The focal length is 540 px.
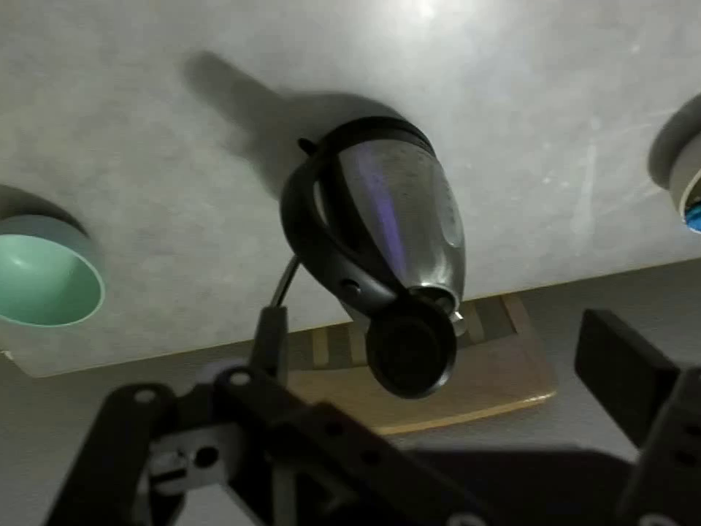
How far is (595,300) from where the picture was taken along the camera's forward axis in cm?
84.4

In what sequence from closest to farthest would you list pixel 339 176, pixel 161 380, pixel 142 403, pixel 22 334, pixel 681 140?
pixel 142 403, pixel 339 176, pixel 681 140, pixel 22 334, pixel 161 380

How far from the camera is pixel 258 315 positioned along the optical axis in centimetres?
80.0

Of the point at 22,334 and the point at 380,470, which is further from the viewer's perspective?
the point at 22,334

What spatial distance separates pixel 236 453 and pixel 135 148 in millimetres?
533

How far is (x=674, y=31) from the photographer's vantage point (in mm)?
564

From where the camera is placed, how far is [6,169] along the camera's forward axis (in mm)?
572

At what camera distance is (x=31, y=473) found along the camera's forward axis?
839 mm

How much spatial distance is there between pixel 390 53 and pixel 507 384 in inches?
19.74

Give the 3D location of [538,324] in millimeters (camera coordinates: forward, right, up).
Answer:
(837, 291, -96)

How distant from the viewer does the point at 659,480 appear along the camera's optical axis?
0.258 feet

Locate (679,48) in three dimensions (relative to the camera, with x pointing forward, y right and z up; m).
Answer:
(0.579, 0.348, 0.227)

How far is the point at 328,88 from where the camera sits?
0.556m

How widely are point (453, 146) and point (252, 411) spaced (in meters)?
0.567

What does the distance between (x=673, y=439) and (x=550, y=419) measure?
0.740 m

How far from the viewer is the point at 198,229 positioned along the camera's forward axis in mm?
667

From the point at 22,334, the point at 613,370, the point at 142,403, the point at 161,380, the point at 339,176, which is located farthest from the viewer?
the point at 161,380

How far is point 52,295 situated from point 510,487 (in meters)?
0.705

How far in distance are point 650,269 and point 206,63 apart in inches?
28.69

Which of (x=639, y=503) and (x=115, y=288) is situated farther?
(x=115, y=288)

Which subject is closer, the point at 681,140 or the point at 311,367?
the point at 681,140

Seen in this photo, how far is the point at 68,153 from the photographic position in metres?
0.568

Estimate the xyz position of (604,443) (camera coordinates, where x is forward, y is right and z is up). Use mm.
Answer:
(736, 345, -245)
